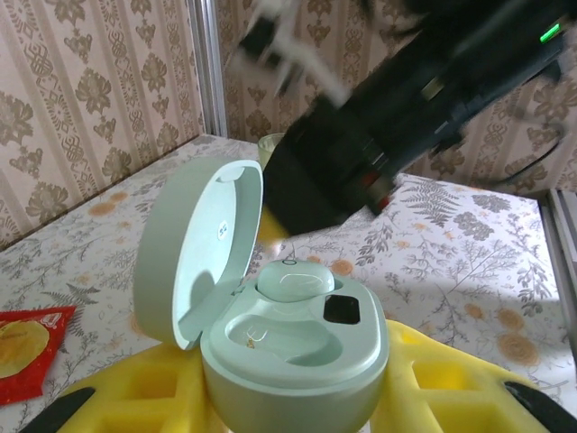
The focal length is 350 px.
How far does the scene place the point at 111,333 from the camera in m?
0.380

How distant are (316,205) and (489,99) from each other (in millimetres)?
105

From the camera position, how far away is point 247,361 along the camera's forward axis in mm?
63

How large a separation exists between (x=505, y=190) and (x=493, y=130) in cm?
12.5

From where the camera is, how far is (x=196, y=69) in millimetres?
788

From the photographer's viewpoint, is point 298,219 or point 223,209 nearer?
point 223,209

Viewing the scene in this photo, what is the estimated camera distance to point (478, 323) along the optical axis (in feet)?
1.295

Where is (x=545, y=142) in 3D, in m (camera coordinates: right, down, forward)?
(0.442, -0.129, 0.605)

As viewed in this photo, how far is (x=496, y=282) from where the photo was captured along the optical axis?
1.465 feet

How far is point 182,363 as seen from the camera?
6.9 centimetres

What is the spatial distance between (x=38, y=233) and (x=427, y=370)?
0.611 metres

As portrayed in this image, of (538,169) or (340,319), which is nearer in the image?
(340,319)

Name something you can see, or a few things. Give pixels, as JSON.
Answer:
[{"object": "open pale-green round case", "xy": [270, 347]}]

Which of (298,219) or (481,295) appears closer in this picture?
(298,219)

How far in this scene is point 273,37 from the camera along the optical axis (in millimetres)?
191

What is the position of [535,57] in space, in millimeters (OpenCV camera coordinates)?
(117, -77, 168)

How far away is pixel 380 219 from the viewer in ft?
1.829

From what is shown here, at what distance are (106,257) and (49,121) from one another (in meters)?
0.232
